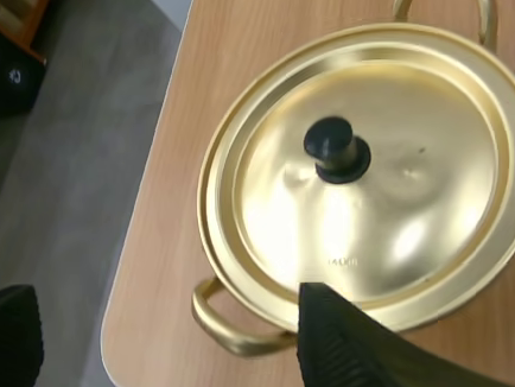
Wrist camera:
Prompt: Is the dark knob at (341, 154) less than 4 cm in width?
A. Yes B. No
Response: A

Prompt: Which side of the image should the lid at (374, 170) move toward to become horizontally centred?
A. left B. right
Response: A

